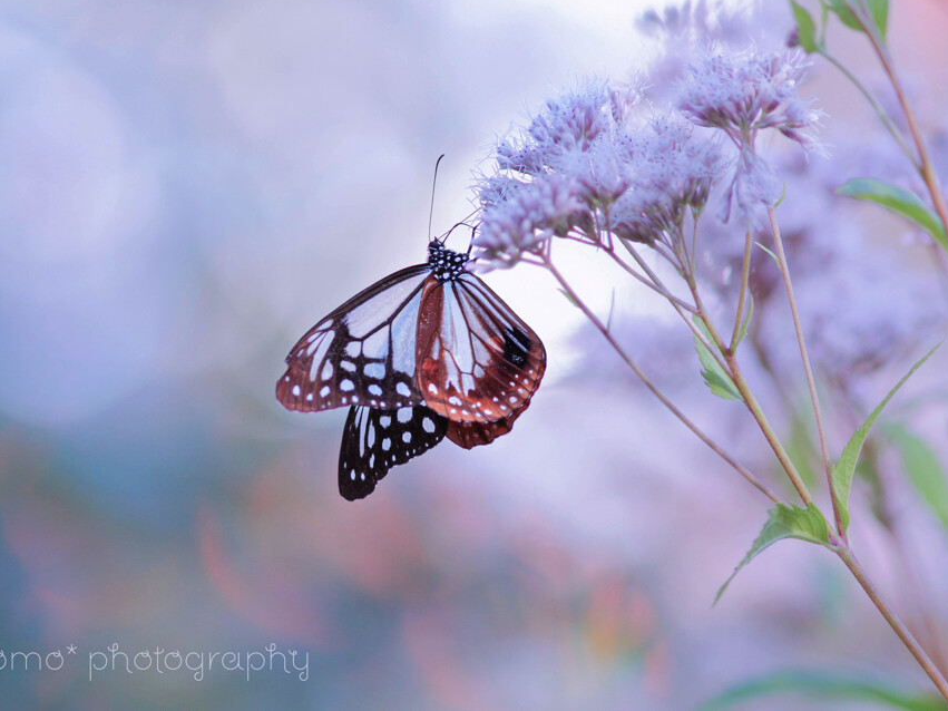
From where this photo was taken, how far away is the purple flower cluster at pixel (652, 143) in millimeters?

219

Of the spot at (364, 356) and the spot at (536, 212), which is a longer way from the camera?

spot at (364, 356)

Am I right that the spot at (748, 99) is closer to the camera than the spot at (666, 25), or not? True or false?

True.

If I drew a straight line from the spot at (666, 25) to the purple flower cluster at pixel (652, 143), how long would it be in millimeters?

88

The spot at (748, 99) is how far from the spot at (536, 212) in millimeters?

55

